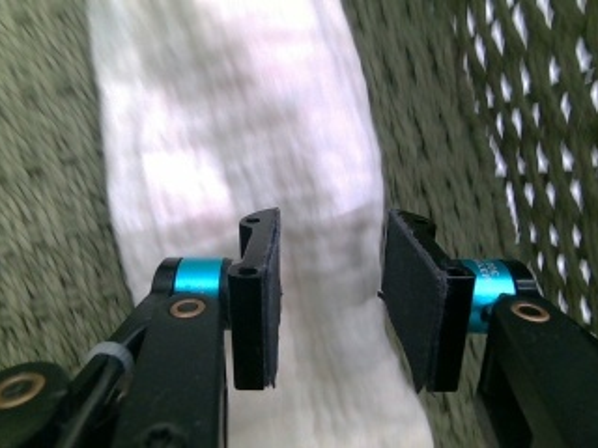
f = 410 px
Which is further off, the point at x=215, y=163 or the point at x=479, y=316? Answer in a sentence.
My answer is the point at x=215, y=163.

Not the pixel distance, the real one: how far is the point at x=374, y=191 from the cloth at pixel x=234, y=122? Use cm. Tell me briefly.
roughly 5.3 centimeters

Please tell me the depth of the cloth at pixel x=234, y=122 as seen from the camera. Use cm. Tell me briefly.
Estimated at 13.3 centimeters.

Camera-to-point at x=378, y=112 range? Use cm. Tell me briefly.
14.4 centimeters or so.

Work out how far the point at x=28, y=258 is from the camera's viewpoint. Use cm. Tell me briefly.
Somewhere near 12.3 centimeters.

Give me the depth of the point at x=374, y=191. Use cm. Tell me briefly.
Estimated at 14.2 centimeters.

